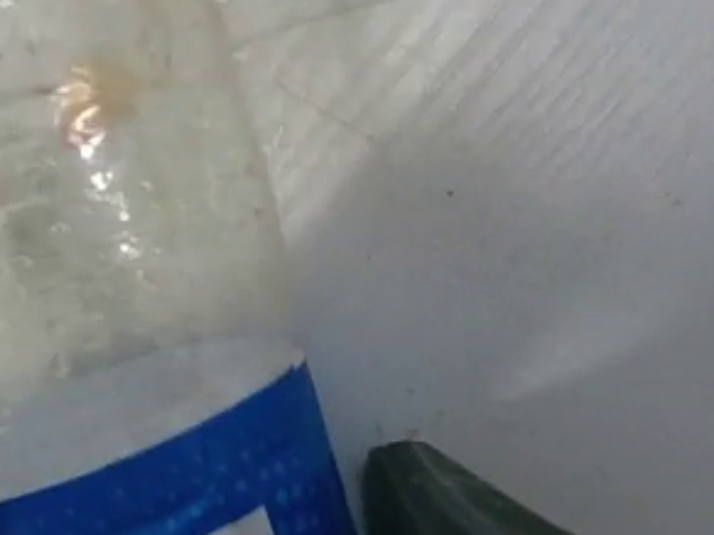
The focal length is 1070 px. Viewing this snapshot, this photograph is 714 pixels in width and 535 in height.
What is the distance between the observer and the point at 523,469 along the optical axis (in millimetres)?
149

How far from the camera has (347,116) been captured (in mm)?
147

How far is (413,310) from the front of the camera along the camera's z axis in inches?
5.89

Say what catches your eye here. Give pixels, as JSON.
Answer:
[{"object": "clear Pepsi bottle", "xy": [25, 231]}]

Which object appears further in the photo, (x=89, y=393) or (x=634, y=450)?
(x=634, y=450)

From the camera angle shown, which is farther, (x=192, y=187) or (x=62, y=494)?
(x=192, y=187)

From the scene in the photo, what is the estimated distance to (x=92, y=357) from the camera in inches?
4.56

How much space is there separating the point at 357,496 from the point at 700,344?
0.050m

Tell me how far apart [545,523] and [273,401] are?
0.105 feet

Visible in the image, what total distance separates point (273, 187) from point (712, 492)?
7.0 cm

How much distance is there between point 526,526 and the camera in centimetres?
11.0

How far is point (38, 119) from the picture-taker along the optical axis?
0.379ft

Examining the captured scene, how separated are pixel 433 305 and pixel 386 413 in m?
0.017

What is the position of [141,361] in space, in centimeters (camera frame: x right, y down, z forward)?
(-2.4, 1.1, 11.7)

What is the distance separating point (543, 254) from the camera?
0.471 feet

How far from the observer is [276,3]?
147 mm

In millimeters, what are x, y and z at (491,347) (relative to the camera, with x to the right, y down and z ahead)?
(17, 11, 148)
